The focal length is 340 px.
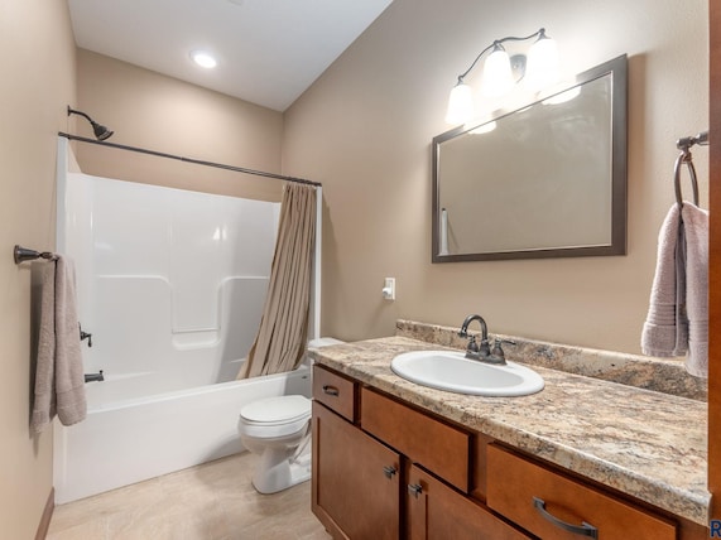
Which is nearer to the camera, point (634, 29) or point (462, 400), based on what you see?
point (462, 400)

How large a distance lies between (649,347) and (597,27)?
1.06 meters

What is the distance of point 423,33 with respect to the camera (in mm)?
1736

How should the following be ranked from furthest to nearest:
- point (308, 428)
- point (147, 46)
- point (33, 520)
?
point (147, 46)
point (308, 428)
point (33, 520)

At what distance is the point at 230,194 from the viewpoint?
10.2 ft

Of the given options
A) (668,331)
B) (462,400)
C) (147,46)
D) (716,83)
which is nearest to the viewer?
(716,83)

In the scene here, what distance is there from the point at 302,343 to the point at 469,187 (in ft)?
5.49

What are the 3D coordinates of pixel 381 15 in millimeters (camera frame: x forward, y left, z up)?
(2027, -128, 1519)

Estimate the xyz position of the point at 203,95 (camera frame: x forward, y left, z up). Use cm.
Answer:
(295, 136, 151)

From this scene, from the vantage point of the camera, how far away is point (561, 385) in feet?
3.24

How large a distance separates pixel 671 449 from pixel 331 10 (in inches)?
96.5

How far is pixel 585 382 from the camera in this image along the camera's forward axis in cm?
101

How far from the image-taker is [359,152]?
2.21 metres

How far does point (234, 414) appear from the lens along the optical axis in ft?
7.02

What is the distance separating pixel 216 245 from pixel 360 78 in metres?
1.75

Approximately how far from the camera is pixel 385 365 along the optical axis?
1200 mm

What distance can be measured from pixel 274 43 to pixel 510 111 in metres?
1.80

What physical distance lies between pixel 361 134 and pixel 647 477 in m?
2.10

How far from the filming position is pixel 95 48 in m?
2.47

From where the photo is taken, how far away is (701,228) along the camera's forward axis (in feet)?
2.08

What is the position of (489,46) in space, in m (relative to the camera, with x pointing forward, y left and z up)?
(1.42, -0.54, 0.94)

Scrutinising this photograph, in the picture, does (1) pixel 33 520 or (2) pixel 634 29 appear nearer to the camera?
(2) pixel 634 29

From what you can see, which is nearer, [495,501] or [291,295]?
[495,501]
